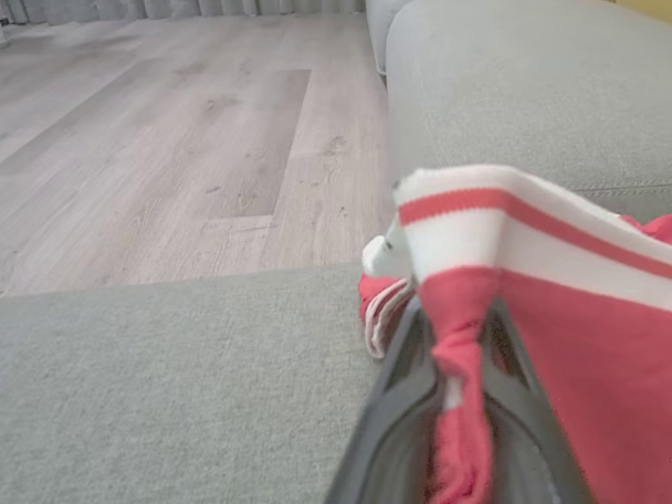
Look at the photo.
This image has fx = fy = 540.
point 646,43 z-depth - 70.6 centimetres
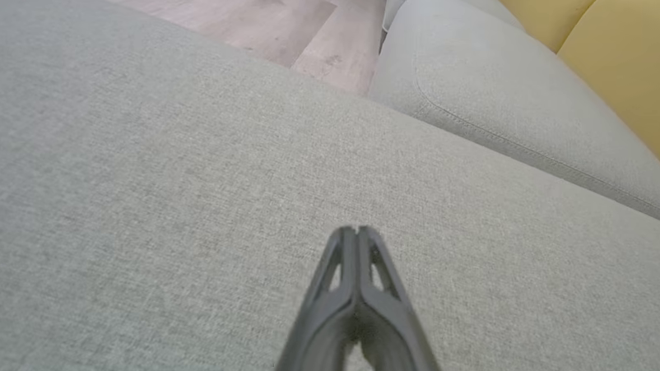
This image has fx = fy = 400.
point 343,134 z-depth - 29.2 centimetres
